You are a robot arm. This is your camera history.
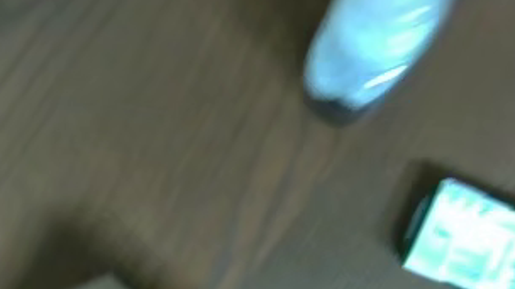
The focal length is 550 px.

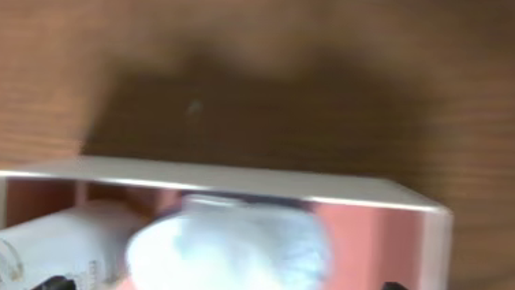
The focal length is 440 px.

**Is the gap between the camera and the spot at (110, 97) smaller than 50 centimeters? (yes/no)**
Yes.

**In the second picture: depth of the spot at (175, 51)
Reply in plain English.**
From where the picture was taken, the spot at (175, 51) is about 26.6 centimeters away.

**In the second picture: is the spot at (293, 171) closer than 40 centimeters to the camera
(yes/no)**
Yes.

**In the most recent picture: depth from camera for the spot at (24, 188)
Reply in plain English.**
The image puts the spot at (24, 188) at a depth of 20.3 centimeters.

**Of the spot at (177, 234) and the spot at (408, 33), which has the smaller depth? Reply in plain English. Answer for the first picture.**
Of the spot at (177, 234) and the spot at (408, 33), the shallower in depth is the spot at (408, 33).

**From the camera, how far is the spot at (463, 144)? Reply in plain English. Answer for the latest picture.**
Relative to the camera, the spot at (463, 144) sits at a depth of 26.4 centimeters.

